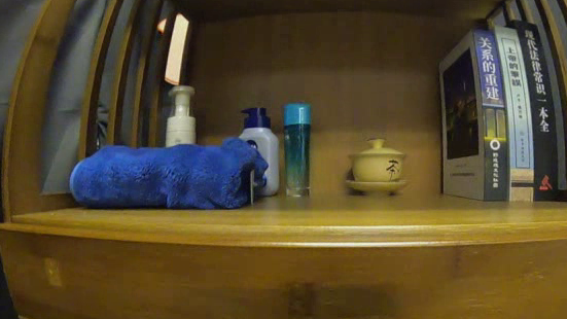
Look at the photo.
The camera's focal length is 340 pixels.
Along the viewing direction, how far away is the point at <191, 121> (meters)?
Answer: Its depth is about 0.504 m.
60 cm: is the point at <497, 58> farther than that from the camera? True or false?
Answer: False
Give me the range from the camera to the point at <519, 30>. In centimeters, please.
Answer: 34.1 cm.
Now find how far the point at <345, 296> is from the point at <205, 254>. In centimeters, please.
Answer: Estimated: 8.4 cm.
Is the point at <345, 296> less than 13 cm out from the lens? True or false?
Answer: False
